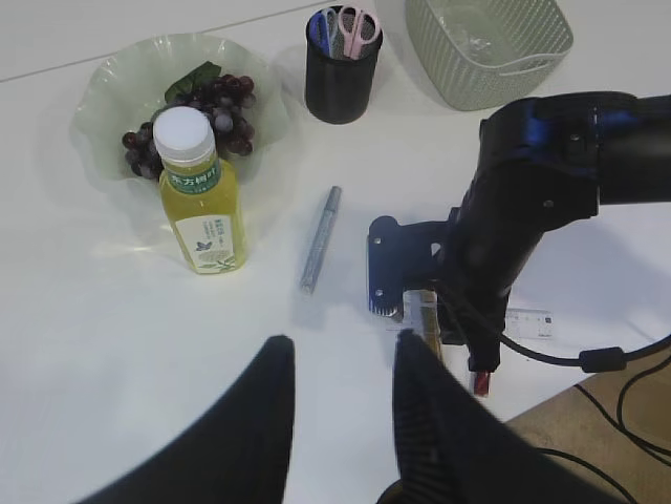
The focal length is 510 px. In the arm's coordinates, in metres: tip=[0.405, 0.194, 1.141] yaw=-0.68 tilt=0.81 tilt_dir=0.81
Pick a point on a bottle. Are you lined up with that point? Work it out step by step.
Bottle: at (199, 200)
Going straight down, the gripper lands at: (299, 451)
Gap right in the picture ≈ -0.090 m
Gap up in the picture ≈ 0.174 m
Picture right, in the arm's axes = (cos(yaw), sin(yaw)) = (cos(-0.68), sin(-0.68)) = (0.778, -0.629)
Picture up, in the arm's axes = (-sin(yaw), cos(yaw)) = (0.629, 0.778)
Move = gap right × picture right + gap up × picture up = -0.090 × (0.778, -0.629) + 0.174 × (0.629, 0.778) = (0.039, 0.192) m
Goal = tip + move = (0.405, 0.194) + (0.039, 0.192) = (0.444, 0.386) m
Length of the move = √(0.039² + 0.192²) = 0.196 m
Lined up (within 0.02 m)? 0.196 ≥ 0.02, so no
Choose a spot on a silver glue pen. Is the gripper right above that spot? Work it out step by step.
Silver glue pen: at (320, 239)
Going straight down, the gripper lands at: (299, 451)
Gap right in the picture ≈ 0.013 m
Gap up in the picture ≈ 0.206 m
Picture right, in the arm's axes = (cos(yaw), sin(yaw)) = (cos(-0.68), sin(-0.68)) = (0.778, -0.629)
Picture up, in the arm's axes = (-sin(yaw), cos(yaw)) = (0.629, 0.778)
Move = gap right × picture right + gap up × picture up = 0.013 × (0.778, -0.629) + 0.206 × (0.629, 0.778) = (0.140, 0.152) m
Goal = tip + move = (0.405, 0.194) + (0.140, 0.152) = (0.545, 0.346) m
Length of the move = √(0.140² + 0.152²) = 0.207 m
Lined up (within 0.02 m)? 0.207 ≥ 0.02, so no
